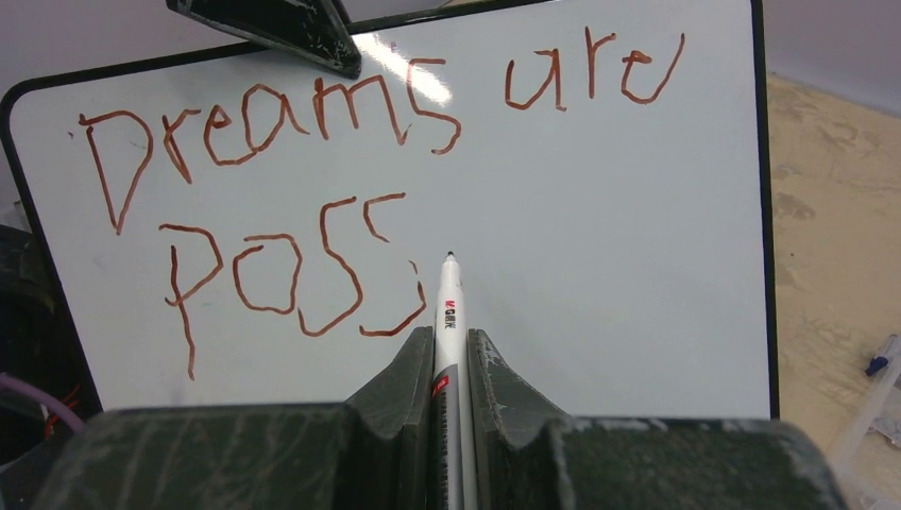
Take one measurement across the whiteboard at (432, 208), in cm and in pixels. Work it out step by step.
True size ≈ 42.3 cm
Opposite edges: (29, 208), (767, 208)
Size in pixels = 767 - 29 = 738 px
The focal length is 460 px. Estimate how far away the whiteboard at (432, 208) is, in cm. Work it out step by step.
Depth = focal length * true size / size in pixels = 460 * 42.3 / 738 = 26.4 cm
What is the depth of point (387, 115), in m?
0.249
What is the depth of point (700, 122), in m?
0.254
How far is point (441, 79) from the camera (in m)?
0.248
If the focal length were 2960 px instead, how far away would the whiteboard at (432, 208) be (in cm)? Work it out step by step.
Depth = focal length * true size / size in pixels = 2960 * 42.3 / 738 = 169.7 cm
